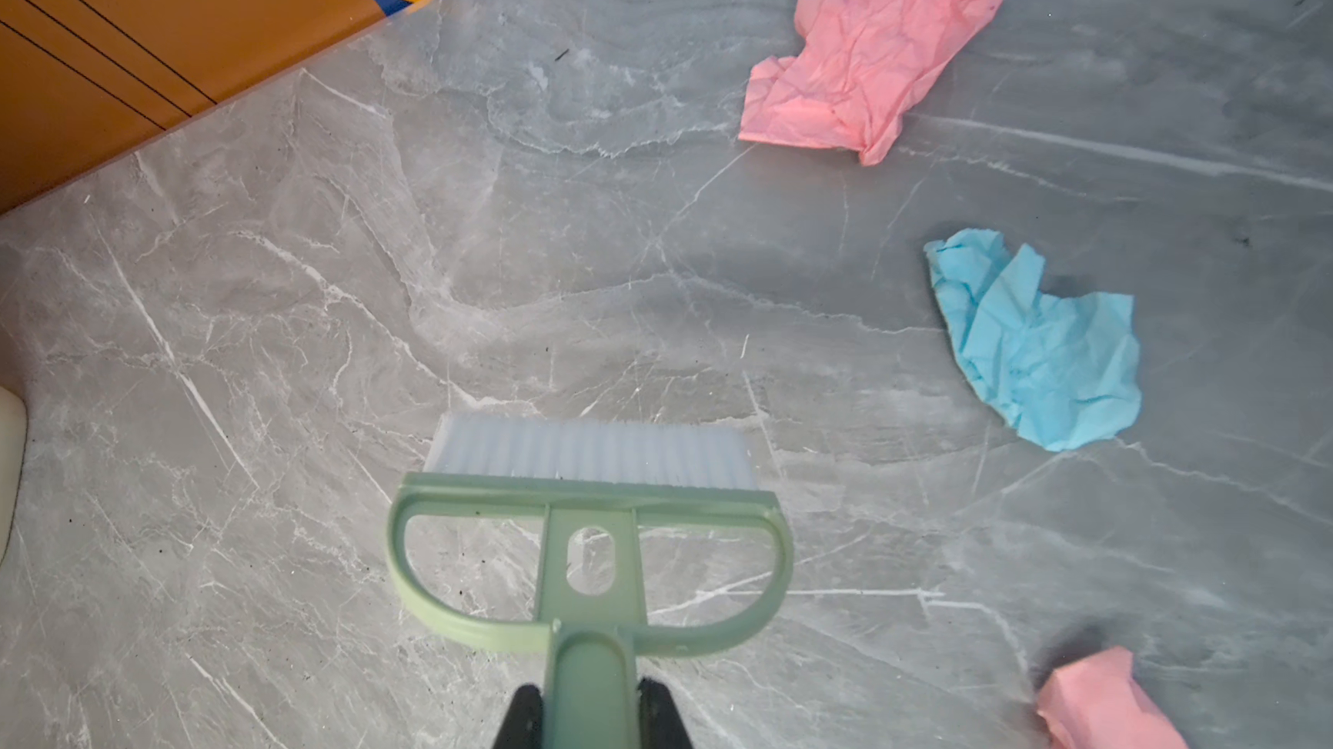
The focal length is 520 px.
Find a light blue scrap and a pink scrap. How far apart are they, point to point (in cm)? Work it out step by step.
Light blue scrap: pixel (1047, 351), depth ~ 20.5 cm
Pink scrap: pixel (883, 24), depth ~ 23.1 cm
Offset across the image ~ 14.9 cm
Depth offset = 23.1 - 20.5 = 2.6 cm
Distance = sqrt(offset across the image**2 + depth offset**2) = sqrt(14.9**2 + 2.6**2) = 15.1 cm
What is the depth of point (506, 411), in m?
0.297
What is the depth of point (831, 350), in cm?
24.2
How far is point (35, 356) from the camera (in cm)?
48.8
